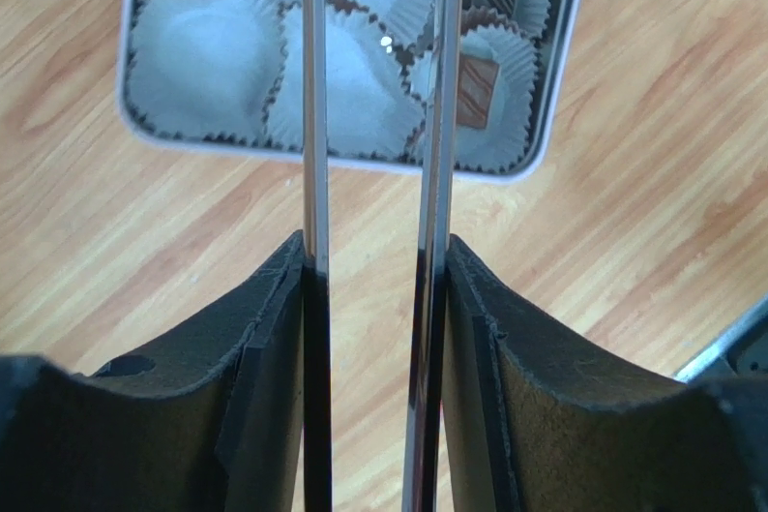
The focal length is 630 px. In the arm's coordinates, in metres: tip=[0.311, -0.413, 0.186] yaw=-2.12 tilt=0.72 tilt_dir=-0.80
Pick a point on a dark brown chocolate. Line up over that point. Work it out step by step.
Dark brown chocolate: at (480, 70)
Spot straight below the gripper: (307, 144)
Gap right in the picture ≈ 0.080 m
Gap up in the picture ≈ 0.037 m
Picture right, in the arm's axes = (cos(yaw), sin(yaw)) = (cos(-2.12), sin(-2.12)) = (-0.522, -0.853)
Picture up, in the arm's axes = (-sin(yaw), cos(yaw)) = (0.853, -0.522)
Move = gap right · picture right + gap up · picture up = 0.080 · (-0.522, -0.853) + 0.037 · (0.853, -0.522) = (-0.010, -0.088) m
New position = tip + move = (0.311, -0.413) + (-0.010, -0.088) = (0.301, -0.501) m
Length of the move = √((-0.010)² + (-0.088)²) = 0.089 m
Lined up before moving (within 0.02 m)? 0.089 ≥ 0.02, so no
